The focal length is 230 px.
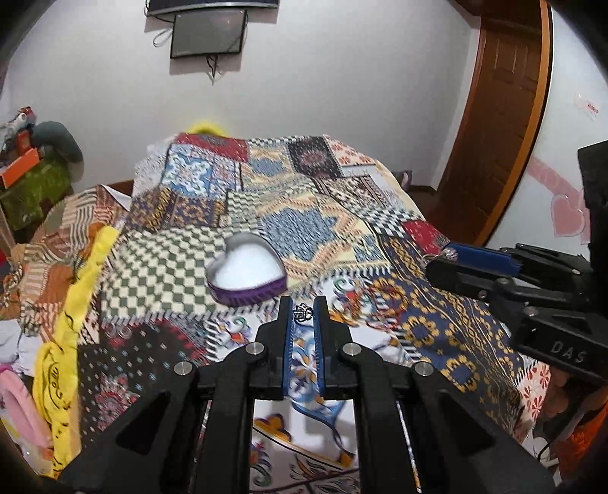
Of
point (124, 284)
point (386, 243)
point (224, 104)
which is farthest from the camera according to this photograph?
point (224, 104)

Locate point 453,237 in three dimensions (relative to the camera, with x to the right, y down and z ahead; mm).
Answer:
(1234, -62, 1663)

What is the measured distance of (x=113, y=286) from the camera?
0.24 metres

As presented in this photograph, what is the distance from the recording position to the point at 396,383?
0.204ft

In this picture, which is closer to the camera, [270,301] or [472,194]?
[270,301]

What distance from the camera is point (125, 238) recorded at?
0.36 m

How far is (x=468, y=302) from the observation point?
254 mm

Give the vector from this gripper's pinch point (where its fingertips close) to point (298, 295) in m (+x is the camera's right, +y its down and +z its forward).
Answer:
(-0.008, 0.026, 0.147)

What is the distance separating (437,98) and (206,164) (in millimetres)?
1904

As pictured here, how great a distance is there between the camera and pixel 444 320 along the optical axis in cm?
21.7

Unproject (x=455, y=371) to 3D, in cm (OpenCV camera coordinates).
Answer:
(14.0, 11.8, 15.9)

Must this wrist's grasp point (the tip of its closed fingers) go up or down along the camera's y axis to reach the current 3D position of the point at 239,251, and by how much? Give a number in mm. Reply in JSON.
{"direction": "up", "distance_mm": 25}

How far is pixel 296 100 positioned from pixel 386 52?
74.6 cm

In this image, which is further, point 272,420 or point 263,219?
point 263,219

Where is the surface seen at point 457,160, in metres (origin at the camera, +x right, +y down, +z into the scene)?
(1.374, -0.762, 1.676)

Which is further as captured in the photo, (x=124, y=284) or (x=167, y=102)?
(x=167, y=102)

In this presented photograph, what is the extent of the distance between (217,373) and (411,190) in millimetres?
2302

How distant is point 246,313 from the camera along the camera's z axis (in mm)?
266

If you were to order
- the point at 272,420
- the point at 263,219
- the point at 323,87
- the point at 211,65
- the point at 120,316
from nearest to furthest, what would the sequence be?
1. the point at 272,420
2. the point at 120,316
3. the point at 263,219
4. the point at 211,65
5. the point at 323,87

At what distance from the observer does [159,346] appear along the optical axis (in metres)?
0.20

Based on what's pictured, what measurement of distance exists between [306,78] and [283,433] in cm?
153.0

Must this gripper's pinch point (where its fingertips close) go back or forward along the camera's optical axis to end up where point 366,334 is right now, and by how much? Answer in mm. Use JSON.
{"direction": "forward", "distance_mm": 86}

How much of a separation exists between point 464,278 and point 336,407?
5.42 inches

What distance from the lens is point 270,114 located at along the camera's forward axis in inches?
49.47

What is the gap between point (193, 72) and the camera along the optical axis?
3.022 feet

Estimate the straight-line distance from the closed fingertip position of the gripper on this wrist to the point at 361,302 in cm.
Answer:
13.8

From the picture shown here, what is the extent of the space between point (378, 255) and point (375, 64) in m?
1.52
